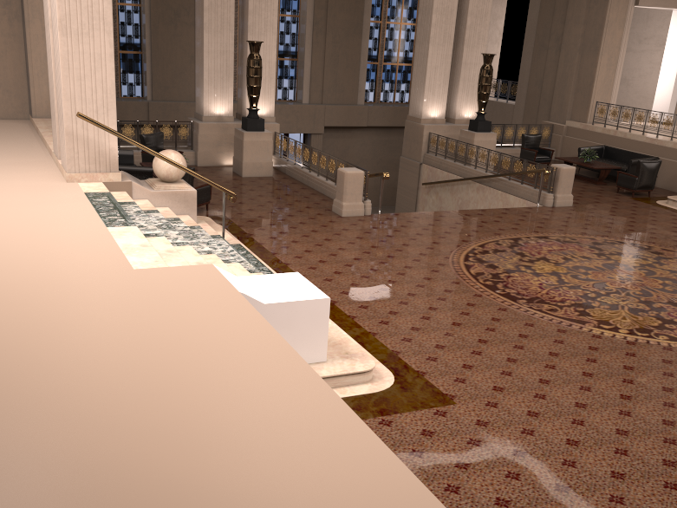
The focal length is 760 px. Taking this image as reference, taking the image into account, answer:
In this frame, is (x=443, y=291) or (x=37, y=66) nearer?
(x=443, y=291)

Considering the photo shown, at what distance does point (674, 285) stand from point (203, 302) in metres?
7.69

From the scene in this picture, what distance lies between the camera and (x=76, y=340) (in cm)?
554

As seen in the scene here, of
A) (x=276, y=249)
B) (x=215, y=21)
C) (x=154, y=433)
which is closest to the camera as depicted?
(x=154, y=433)

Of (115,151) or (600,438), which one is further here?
(115,151)

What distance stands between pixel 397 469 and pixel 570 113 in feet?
64.8

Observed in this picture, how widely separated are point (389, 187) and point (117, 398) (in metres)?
24.2

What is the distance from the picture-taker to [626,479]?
5.99m

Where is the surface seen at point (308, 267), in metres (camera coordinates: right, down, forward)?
(-0.43, 0.20, 10.86)

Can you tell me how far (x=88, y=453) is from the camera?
4.09 m

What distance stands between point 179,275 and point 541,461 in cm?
362

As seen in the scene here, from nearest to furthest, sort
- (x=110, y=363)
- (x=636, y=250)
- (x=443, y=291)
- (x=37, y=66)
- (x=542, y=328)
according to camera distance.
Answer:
(x=110, y=363) < (x=542, y=328) < (x=443, y=291) < (x=636, y=250) < (x=37, y=66)

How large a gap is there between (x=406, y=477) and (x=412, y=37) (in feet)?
82.6

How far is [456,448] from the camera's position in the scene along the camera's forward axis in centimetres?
628

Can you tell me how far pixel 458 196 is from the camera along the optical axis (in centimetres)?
1871

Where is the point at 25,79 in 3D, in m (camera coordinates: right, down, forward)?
(-6.42, -3.56, 15.99)

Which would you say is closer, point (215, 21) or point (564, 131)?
point (215, 21)

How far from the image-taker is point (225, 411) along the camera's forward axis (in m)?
4.66

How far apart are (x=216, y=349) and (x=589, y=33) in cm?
1885

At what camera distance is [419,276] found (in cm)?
1080

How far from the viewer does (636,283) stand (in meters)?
11.2

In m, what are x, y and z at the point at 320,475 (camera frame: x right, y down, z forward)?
(-0.10, 1.19, 4.04)

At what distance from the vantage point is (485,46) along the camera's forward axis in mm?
20374
